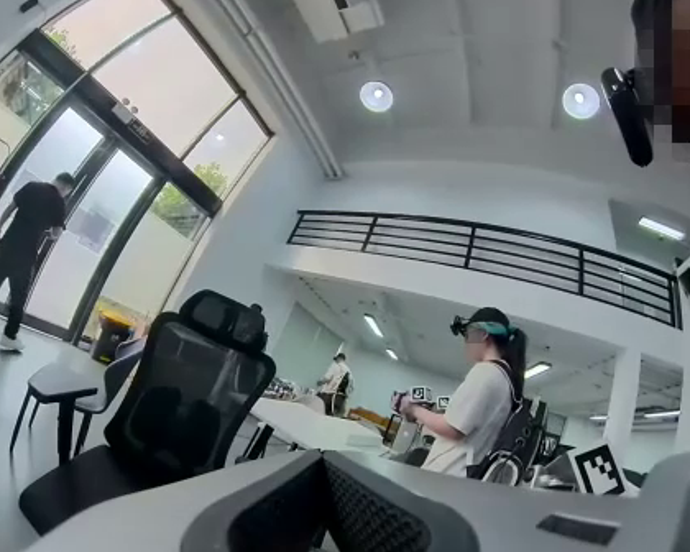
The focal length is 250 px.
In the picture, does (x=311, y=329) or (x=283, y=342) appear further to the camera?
(x=311, y=329)

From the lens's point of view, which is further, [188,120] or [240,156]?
[240,156]

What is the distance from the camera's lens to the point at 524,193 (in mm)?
3494

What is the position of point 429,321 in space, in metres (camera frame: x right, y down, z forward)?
(1.558, 0.795, 4.388)

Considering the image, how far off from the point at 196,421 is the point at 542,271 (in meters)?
3.86

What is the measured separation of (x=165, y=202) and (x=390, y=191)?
11.701ft

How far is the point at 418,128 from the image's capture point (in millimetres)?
4780

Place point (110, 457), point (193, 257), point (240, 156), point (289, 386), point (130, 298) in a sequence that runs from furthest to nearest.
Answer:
point (289, 386)
point (240, 156)
point (193, 257)
point (130, 298)
point (110, 457)

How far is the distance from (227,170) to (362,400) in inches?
244.60

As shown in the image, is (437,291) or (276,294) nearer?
(437,291)

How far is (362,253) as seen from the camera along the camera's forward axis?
3.67 metres

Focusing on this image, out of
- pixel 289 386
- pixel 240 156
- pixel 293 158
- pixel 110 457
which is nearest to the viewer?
pixel 110 457

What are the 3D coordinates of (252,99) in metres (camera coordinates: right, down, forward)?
(-1.512, -3.097, 3.784)

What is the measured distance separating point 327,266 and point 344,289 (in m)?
1.01

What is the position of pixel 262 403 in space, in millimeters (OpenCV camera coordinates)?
(-429, 650, 1122)

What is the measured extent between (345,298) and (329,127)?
3.62 metres

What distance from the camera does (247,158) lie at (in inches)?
159.50

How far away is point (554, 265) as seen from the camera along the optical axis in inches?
112.47

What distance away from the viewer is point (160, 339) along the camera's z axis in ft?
2.56

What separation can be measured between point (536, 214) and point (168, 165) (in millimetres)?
5174

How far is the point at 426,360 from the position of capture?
6295mm

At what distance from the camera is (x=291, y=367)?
539.5cm

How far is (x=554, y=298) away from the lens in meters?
2.48
